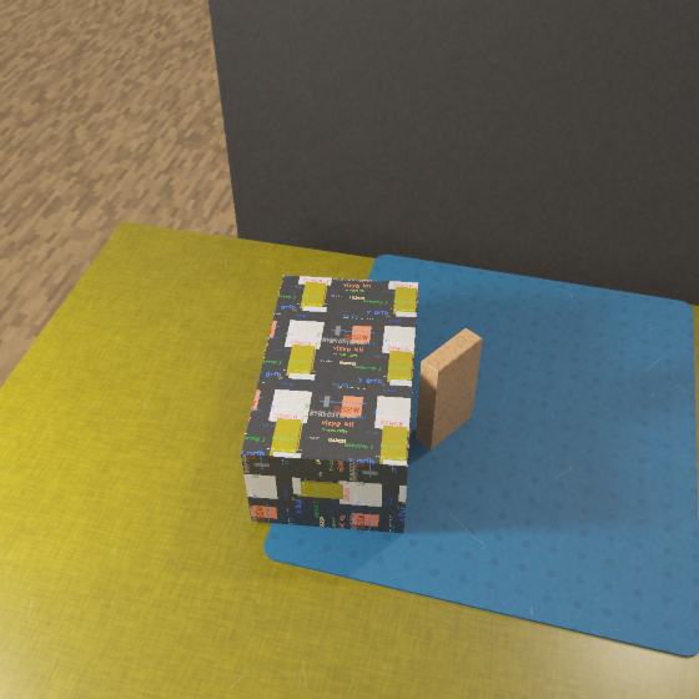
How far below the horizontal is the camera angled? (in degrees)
45
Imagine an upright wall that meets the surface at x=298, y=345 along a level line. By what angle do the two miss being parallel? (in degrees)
90
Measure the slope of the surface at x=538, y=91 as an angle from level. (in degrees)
90
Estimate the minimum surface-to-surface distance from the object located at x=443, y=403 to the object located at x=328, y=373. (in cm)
0.5
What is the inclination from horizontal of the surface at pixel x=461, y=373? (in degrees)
90
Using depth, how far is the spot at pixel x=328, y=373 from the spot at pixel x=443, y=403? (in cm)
8.9
